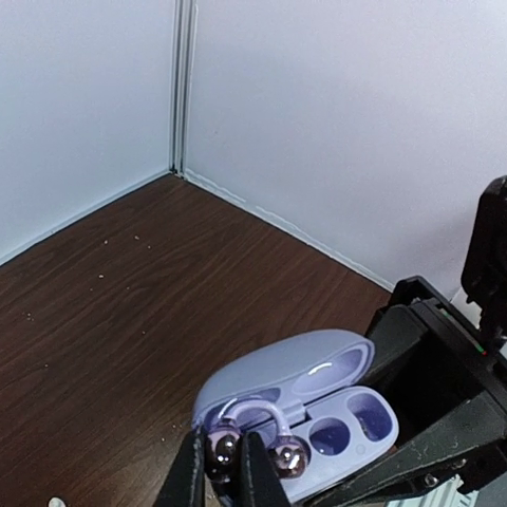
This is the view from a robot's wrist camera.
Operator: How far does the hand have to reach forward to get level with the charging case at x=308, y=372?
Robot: 0.017 metres
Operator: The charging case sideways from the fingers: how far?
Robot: right 0.026 metres
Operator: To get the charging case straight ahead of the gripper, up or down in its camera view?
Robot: up
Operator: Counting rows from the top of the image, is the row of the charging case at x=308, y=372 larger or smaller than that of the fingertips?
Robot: smaller
